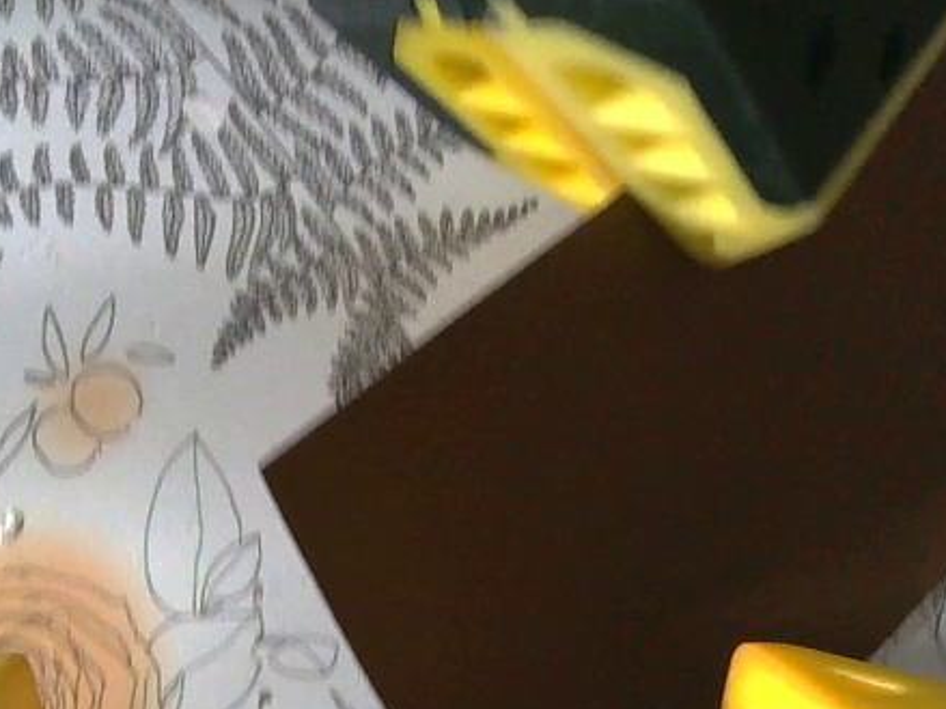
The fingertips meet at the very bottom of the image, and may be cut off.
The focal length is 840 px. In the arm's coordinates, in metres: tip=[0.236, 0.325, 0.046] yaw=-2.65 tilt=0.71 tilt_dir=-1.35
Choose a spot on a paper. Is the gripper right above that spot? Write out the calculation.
Paper: pixel (692, 503)
Spot straight below the gripper: (359, 678)
Error right in the image: about 0.050 m
Error up in the image: about 0.022 m
Image right, in the arm's axes = (cos(yaw), sin(yaw)) = (cos(-2.65), sin(-2.65)) = (-0.882, -0.472)
Image up, in the arm's axes = (-sin(yaw), cos(yaw)) = (0.472, -0.882)
Move = error right * image right + error up * image up = 0.050 * (-0.882, -0.472) + 0.022 * (0.472, -0.882) = (-0.034, -0.043) m
New position = tip + move = (0.236, 0.325) + (-0.034, -0.043) = (0.202, 0.282) m
Distance to move = sqrt((-0.034)^2 + (-0.043)^2) = 0.055 m
Lined up (within 0.02 m)? 0.055 >= 0.02, so no
